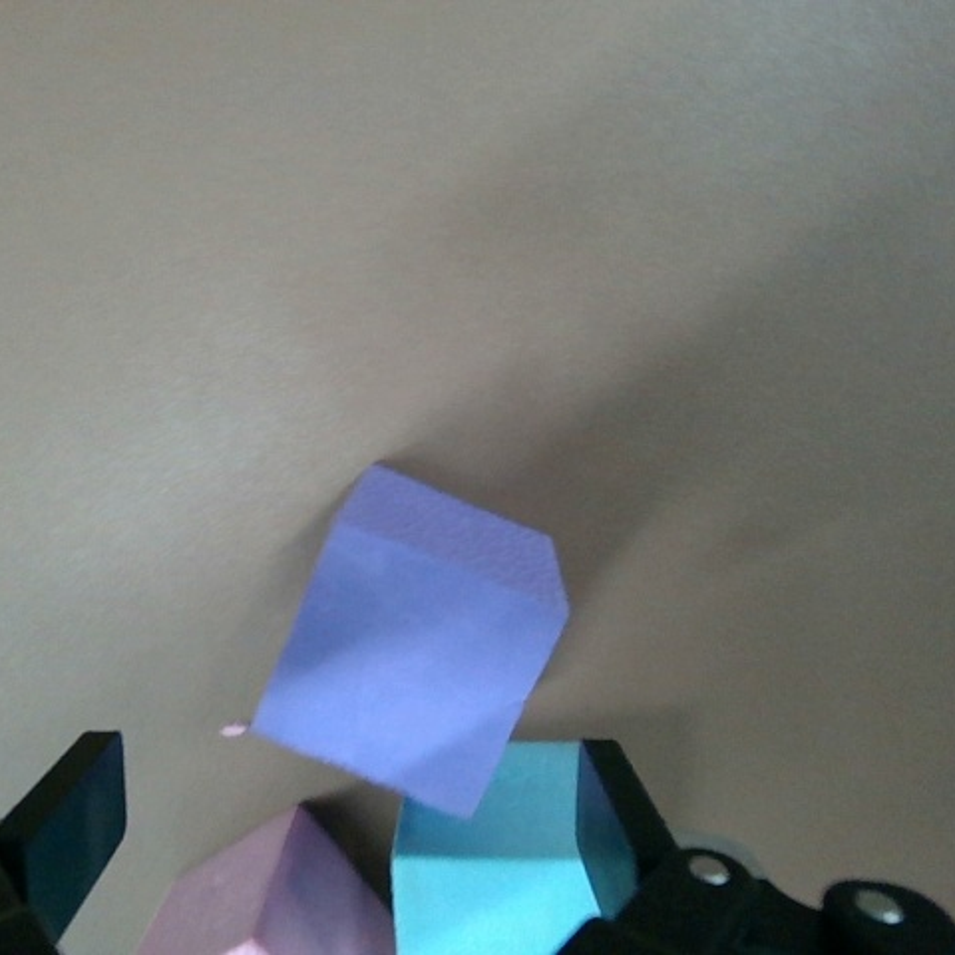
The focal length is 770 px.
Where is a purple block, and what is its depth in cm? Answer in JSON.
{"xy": [430, 617], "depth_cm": 18.0}
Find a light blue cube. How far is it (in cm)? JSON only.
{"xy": [494, 884], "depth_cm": 19.5}
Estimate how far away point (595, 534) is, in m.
0.23
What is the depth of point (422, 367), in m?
0.23
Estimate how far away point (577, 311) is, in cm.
22.1
